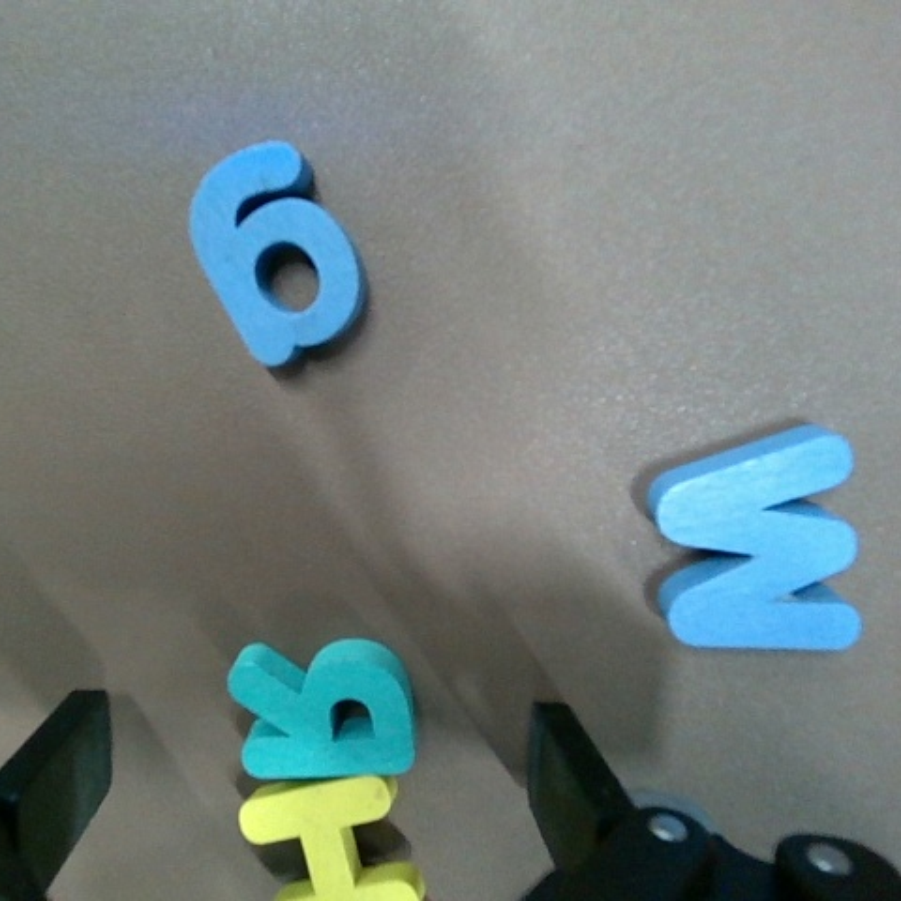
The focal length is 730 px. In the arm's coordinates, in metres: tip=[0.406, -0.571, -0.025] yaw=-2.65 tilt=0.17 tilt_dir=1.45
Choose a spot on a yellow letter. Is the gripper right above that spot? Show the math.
Yellow letter: at (333, 838)
Spot straight below the gripper: (320, 733)
Error right in the image ~ 0.007 m
Error up in the image ~ -0.007 m
Image right, in the arm's axes = (cos(yaw), sin(yaw)) = (cos(-2.65), sin(-2.65)) = (-0.882, -0.472)
Image up, in the arm's axes = (-sin(yaw), cos(yaw)) = (0.472, -0.882)
Move = error right * image right + error up * image up = 0.007 * (-0.882, -0.472) + (-0.007) * (0.472, -0.882) = (-0.009, 0.003) m
New position = tip + move = (0.406, -0.571) + (-0.009, 0.003) = (0.397, -0.568) m
Distance to move = sqrt((-0.009)**2 + 0.003**2) = 0.009 m
Lined up (within 0.02 m)? 0.009 < 0.02, so yes
